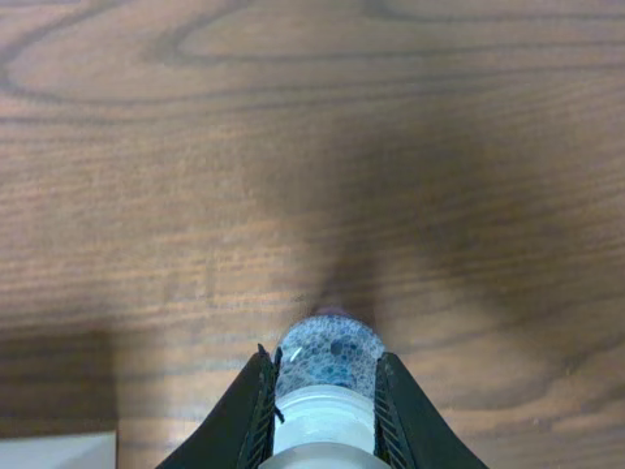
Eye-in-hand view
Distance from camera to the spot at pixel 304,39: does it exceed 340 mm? No.
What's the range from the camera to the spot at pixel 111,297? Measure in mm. ~236 mm.
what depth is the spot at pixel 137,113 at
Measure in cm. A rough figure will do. ~26 cm.
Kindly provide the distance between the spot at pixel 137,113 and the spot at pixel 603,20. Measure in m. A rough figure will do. ~0.29 m.
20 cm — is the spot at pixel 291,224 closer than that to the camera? No.
